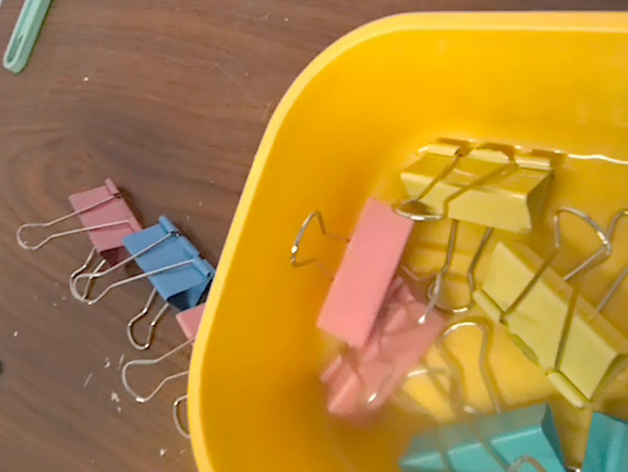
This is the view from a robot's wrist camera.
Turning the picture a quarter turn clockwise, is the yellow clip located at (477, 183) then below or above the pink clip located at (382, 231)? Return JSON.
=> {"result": "below"}
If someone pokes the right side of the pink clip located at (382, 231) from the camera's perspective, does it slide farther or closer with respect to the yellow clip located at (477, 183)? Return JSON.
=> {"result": "farther"}
